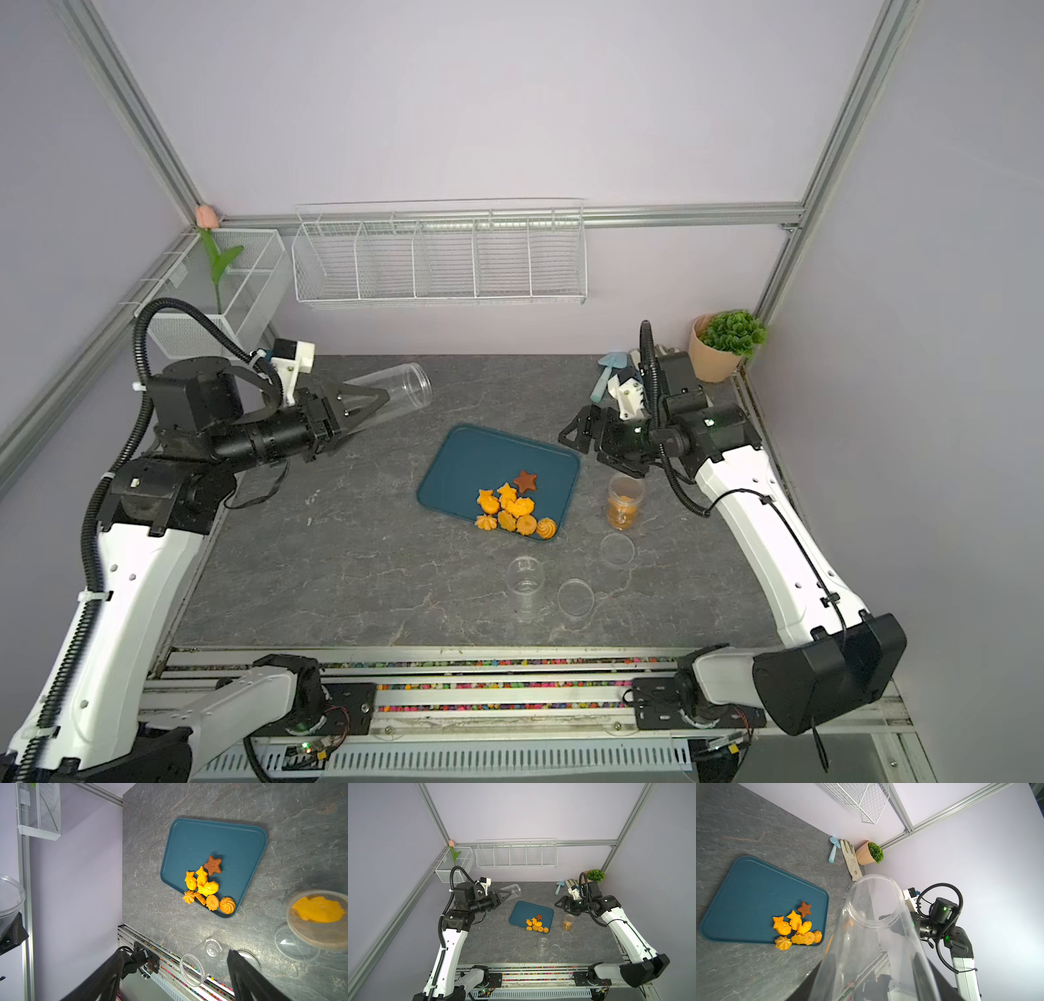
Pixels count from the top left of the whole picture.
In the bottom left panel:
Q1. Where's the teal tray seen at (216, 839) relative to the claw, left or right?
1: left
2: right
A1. 2

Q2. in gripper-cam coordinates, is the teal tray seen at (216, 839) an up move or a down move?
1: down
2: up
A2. 2

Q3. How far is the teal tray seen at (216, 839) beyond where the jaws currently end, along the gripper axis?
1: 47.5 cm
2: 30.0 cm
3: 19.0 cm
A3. 2

